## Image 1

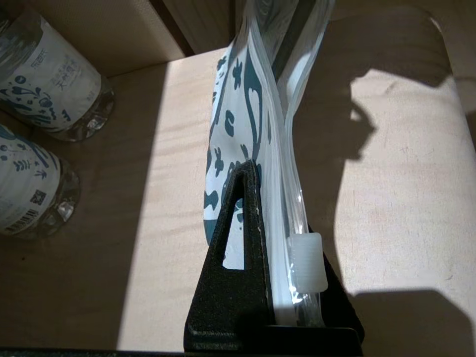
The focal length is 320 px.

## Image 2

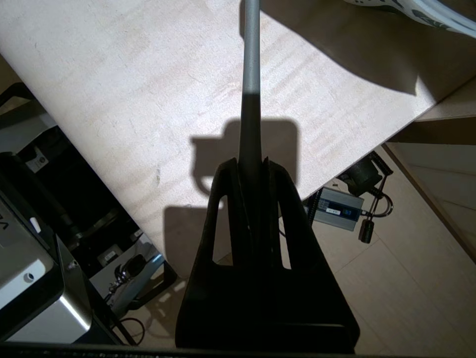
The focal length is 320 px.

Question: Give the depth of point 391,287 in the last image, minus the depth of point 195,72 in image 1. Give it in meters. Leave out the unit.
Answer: 0.751

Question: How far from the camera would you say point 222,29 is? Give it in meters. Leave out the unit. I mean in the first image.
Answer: 1.255

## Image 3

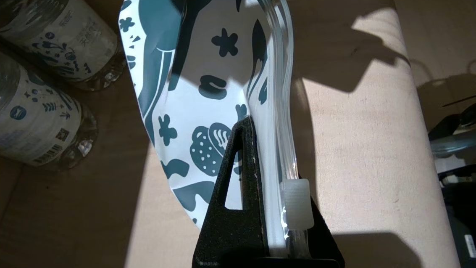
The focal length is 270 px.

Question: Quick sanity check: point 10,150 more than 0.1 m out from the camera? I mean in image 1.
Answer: yes

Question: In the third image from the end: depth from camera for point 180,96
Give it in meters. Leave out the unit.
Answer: 0.263

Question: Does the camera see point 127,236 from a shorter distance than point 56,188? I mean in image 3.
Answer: yes

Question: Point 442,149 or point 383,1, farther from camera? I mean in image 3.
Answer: point 442,149

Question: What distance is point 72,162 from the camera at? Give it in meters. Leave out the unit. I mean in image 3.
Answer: 0.246

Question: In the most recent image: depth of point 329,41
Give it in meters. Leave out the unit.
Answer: 0.223

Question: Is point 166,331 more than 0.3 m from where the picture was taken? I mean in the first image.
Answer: no

